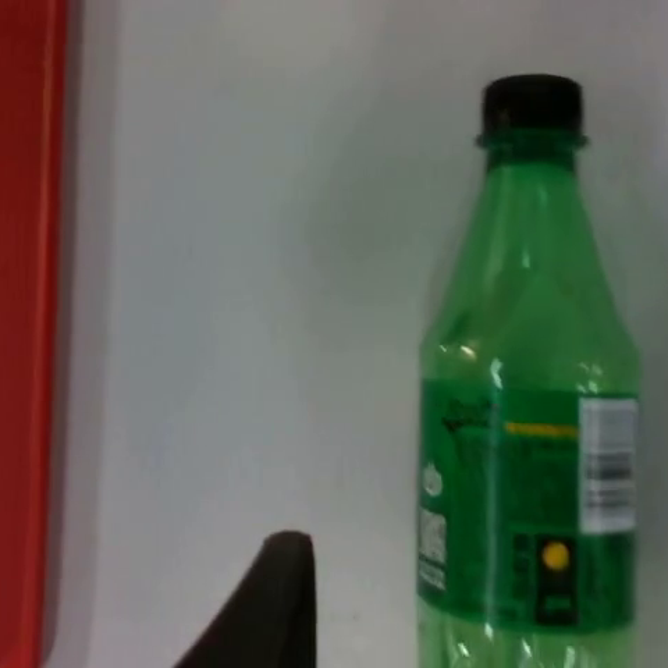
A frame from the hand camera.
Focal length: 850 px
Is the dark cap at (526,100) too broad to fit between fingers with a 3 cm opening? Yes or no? No
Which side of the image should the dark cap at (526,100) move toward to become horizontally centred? Left
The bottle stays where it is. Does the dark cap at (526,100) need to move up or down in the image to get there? Down
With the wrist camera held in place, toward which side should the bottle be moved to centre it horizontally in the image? Left
